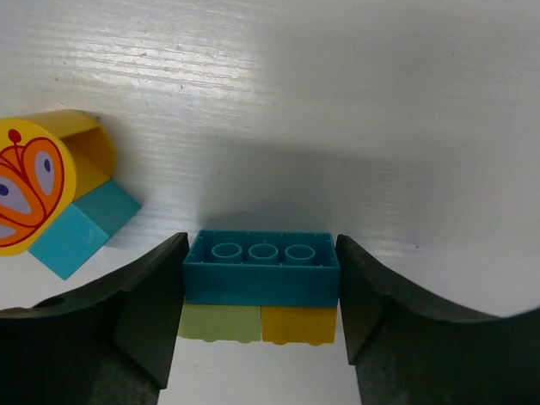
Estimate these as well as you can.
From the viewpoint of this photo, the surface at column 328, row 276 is 12.7 cm away.
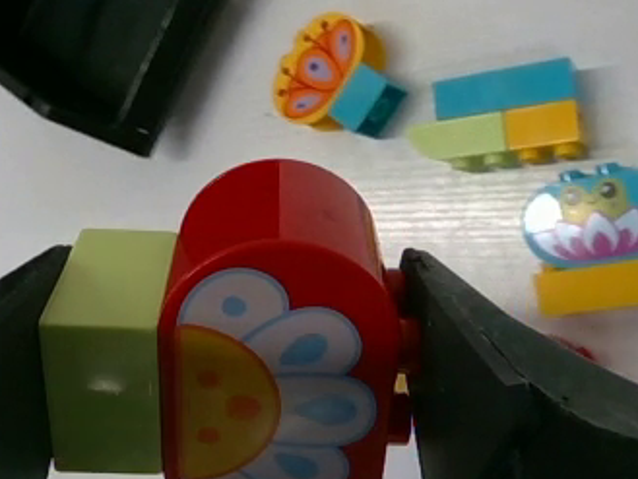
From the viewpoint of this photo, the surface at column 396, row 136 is 40.9 cm away.
